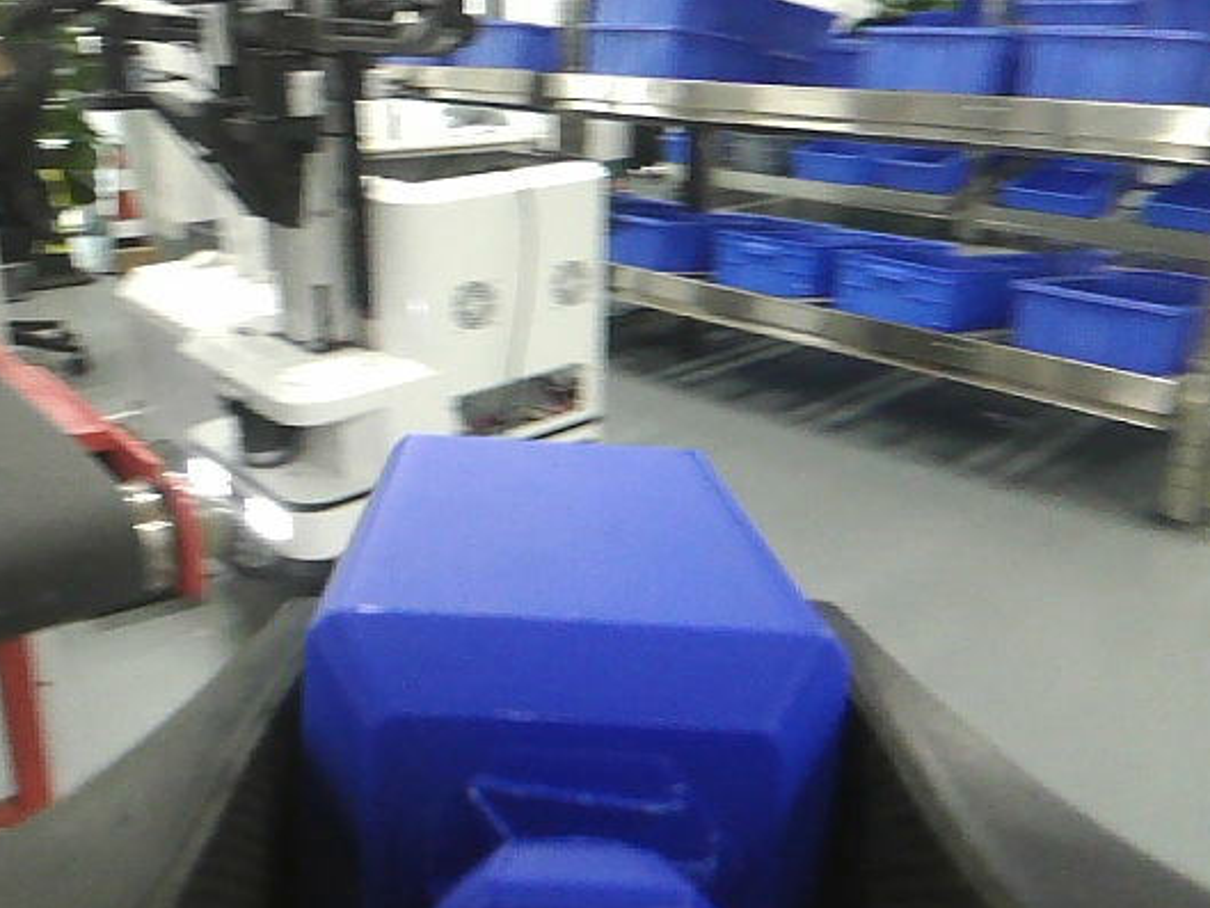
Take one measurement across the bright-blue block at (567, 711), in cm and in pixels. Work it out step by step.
True size ≈ 4.6 cm
Endpoints: (303, 711), (849, 711)
Size in pixels = 849 - 303 = 546 px
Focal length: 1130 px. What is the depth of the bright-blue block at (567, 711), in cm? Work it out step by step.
Depth = focal length * true size / size in pixels = 1130 * 4.6 / 546 = 9.5 cm
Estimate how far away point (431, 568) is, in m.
0.101
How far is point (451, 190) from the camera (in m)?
1.981
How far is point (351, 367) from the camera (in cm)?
197.9
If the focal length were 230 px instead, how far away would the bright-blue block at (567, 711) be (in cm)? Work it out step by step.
Depth = focal length * true size / size in pixels = 230 * 4.6 / 546 = 1.9 cm
